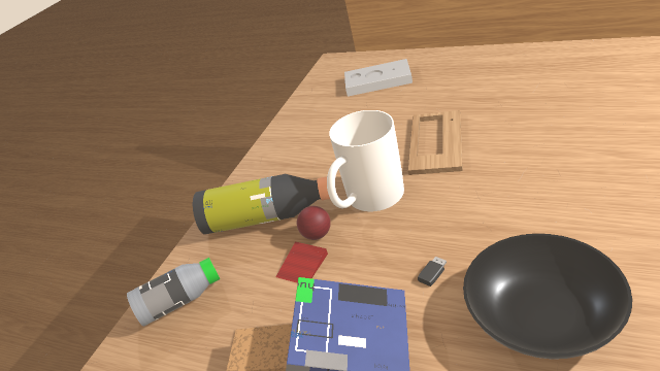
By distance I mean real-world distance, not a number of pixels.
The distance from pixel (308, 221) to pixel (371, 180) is 92 millimetres.
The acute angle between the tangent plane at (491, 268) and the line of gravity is 39°.
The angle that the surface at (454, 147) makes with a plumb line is 90°.
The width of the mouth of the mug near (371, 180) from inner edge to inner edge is 78 millimetres.
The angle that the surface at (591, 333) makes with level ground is 35°.
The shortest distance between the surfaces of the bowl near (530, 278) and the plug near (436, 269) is 47 millimetres.
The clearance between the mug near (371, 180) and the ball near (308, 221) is 14 millimetres.
